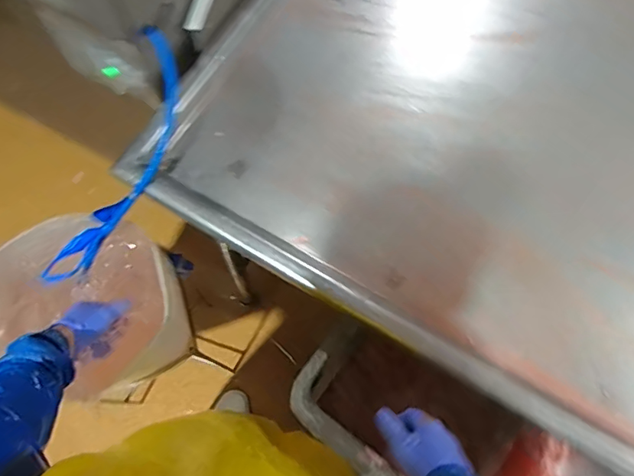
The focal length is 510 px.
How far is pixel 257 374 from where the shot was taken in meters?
1.51

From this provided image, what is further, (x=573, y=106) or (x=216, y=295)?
(x=216, y=295)

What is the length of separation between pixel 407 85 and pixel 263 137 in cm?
30.4

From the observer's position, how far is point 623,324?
76.1cm

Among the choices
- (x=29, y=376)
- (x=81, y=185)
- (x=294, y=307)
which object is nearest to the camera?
(x=29, y=376)

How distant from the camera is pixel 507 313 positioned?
789 millimetres

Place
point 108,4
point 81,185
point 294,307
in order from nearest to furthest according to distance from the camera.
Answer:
point 108,4, point 294,307, point 81,185

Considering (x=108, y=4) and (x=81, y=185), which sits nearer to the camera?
(x=108, y=4)

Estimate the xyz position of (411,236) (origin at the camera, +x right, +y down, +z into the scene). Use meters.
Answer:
(0.152, -0.004, 0.826)

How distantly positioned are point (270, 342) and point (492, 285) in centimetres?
87.8

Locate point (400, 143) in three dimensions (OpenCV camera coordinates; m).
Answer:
(0.134, -0.153, 0.825)

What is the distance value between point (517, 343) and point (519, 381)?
2.32 inches

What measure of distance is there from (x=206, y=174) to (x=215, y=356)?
83.1cm

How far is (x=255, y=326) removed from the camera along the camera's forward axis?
5.159 feet

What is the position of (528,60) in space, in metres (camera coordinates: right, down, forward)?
(0.423, -0.356, 1.027)

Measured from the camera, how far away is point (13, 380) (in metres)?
0.59

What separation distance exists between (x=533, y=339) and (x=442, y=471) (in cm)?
28.9

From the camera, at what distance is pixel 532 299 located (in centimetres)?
79.8

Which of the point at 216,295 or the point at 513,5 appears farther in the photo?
the point at 216,295

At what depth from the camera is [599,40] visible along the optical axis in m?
1.04

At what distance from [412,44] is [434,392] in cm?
67.4

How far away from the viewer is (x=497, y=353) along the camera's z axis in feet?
2.48

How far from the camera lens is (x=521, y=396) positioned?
0.73m
